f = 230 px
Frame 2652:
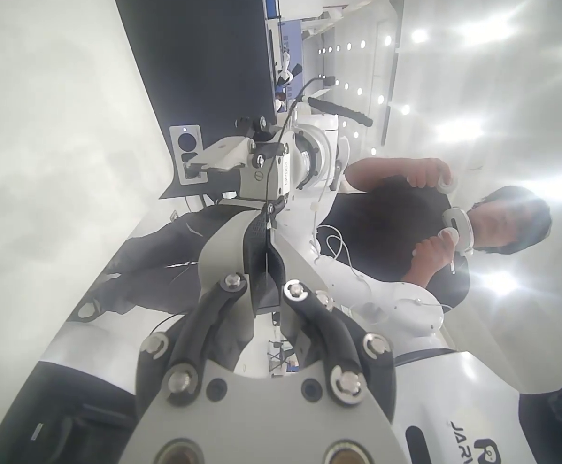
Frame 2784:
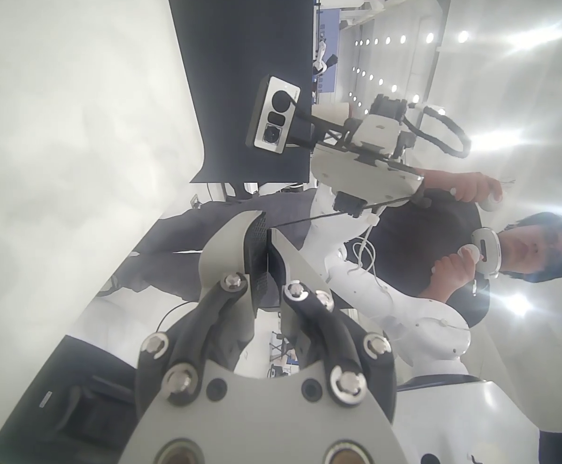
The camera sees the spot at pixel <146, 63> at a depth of 0.309 meters.
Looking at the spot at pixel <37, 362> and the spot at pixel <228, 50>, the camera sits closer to the spot at pixel <37, 362>.
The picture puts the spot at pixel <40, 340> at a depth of 0.178 meters.
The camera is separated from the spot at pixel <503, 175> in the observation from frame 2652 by 3.423 meters.
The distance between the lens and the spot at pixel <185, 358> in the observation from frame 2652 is 0.063 meters.
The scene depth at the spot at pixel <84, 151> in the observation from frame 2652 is 0.277 meters.
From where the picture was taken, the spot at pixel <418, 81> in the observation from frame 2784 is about 5.136 meters away.
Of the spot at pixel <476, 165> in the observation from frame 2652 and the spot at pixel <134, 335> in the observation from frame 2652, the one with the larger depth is the spot at pixel <476, 165> in the observation from frame 2652.
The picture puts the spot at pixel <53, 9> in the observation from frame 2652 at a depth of 0.222 meters.
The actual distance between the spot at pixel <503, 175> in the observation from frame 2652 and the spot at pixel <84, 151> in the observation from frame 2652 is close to 4.927 meters.
